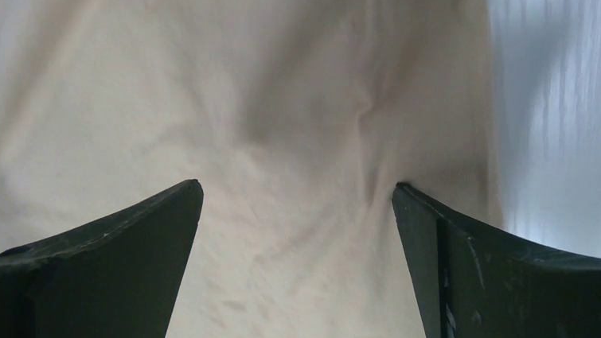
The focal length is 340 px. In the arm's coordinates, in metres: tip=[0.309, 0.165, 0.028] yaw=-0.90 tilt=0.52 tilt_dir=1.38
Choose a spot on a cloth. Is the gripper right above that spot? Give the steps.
Cloth: at (278, 78)
Going straight down, the gripper lands at: (311, 172)
Gap right in the picture ~ -0.013 m
Gap up in the picture ~ 0.045 m
Picture right, in the arm's axes = (cos(yaw), sin(yaw)) = (cos(-0.90), sin(-0.90)) = (0.622, -0.783)
Picture up, in the arm's axes = (-sin(yaw), cos(yaw)) = (0.783, 0.622)
Move = gap right * picture right + gap up * picture up = -0.013 * (0.622, -0.783) + 0.045 * (0.783, 0.622) = (0.027, 0.038) m
Goal = tip + move = (0.309, 0.165) + (0.027, 0.038) = (0.336, 0.203) m
Distance to move = sqrt(0.027**2 + 0.038**2) = 0.047 m
Lined up (within 0.02 m)? 0.047 >= 0.02, so no
